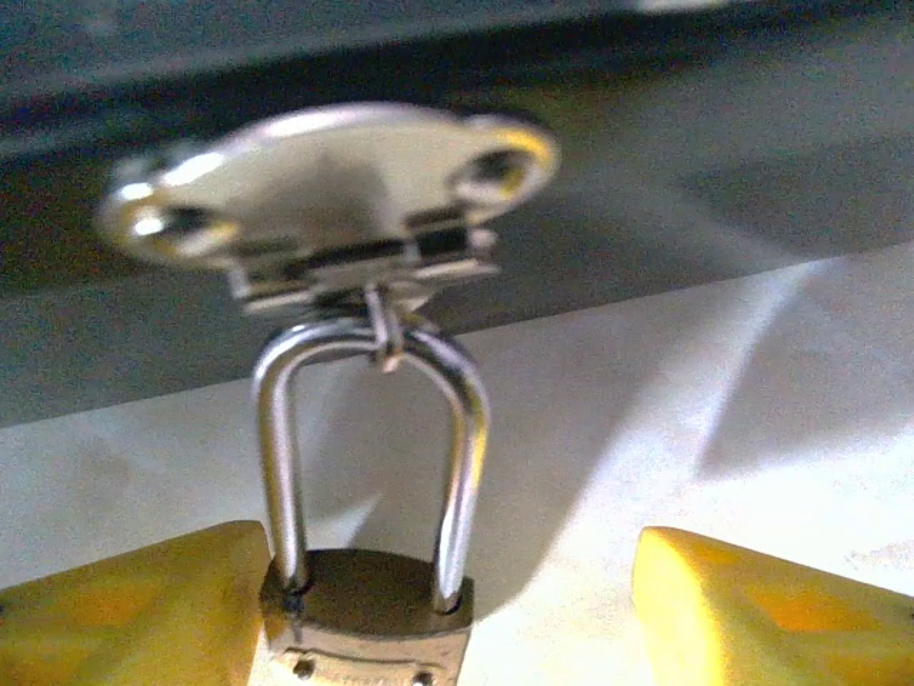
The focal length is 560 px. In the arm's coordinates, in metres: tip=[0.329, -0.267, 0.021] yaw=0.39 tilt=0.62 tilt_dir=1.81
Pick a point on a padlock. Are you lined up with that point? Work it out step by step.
Padlock: pixel (357, 618)
Spot straight below the gripper: (452, 552)
Gap right in the picture ≈ -0.015 m
Gap up in the picture ≈ -0.009 m
Picture right, in the arm's axes = (cos(yaw), sin(yaw)) = (cos(0.39), sin(0.39)) = (0.925, 0.380)
Picture up, in the arm's axes = (-sin(yaw), cos(yaw)) = (-0.380, 0.925)
Move = gap right × picture right + gap up × picture up = -0.015 × (0.925, 0.380) + (-0.009) × (-0.380, 0.925) = (-0.010, -0.014) m
Goal = tip + move = (0.329, -0.267) + (-0.010, -0.014) = (0.319, -0.281) m
Length of the move = √((-0.010)² + (-0.014)²) = 0.017 m
Lined up (within 0.02 m)? 0.017 < 0.02, so yes
